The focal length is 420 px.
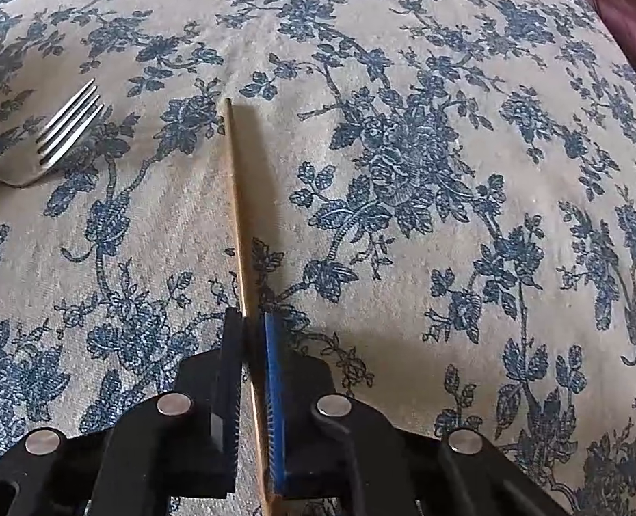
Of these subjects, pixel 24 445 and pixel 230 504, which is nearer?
pixel 24 445

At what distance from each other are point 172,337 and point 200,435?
0.185 feet

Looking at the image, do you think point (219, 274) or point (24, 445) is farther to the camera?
point (219, 274)

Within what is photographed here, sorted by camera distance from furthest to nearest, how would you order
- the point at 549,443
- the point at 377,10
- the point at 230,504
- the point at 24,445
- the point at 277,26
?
the point at 377,10
the point at 277,26
the point at 549,443
the point at 230,504
the point at 24,445

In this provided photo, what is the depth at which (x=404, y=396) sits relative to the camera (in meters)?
0.129

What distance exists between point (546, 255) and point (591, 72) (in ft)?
0.625

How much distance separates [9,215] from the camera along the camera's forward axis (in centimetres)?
13.2

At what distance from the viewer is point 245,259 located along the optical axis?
5.47 inches

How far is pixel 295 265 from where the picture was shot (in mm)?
143

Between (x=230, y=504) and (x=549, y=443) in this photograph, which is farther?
(x=549, y=443)

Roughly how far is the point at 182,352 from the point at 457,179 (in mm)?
128

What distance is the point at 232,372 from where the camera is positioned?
92mm

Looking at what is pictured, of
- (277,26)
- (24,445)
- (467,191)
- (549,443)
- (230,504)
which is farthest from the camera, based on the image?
(277,26)

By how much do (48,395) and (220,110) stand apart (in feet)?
0.433

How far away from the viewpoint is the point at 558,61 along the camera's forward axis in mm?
238

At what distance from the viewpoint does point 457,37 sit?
22.5cm

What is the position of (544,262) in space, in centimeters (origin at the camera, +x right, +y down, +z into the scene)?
(9.6, 0.4, 16.0)

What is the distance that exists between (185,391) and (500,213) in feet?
0.464

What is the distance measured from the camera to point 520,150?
0.613 feet

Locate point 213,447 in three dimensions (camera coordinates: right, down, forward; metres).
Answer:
(-0.019, 0.036, 0.072)

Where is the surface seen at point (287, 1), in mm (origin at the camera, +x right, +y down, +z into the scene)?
(-14, -152, 216)

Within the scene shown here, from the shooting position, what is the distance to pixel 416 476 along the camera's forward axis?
0.242 feet

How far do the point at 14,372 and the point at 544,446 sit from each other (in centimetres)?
18.4
